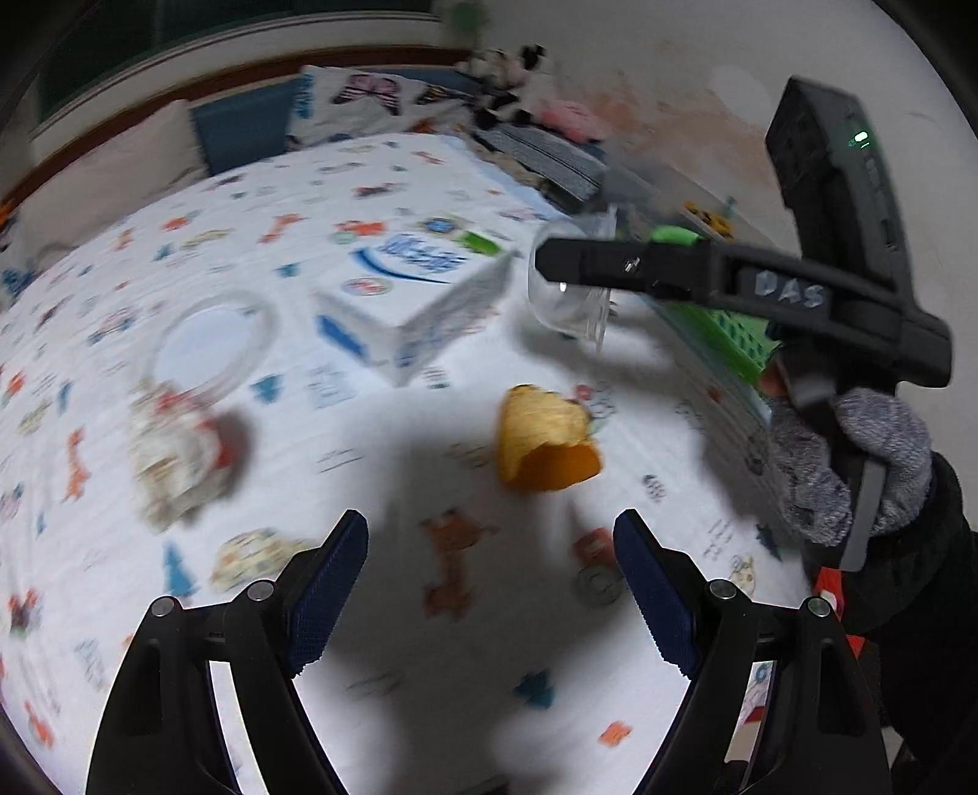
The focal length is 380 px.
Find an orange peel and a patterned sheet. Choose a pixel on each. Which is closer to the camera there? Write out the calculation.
Orange peel: at (544, 440), depth: about 15.9 cm
Patterned sheet: at (256, 255), depth: about 22.8 cm
Compare the depths: 15.9 < 22.8
Answer: orange peel
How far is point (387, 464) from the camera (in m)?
0.166
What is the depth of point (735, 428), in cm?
22.3
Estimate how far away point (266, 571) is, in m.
0.128
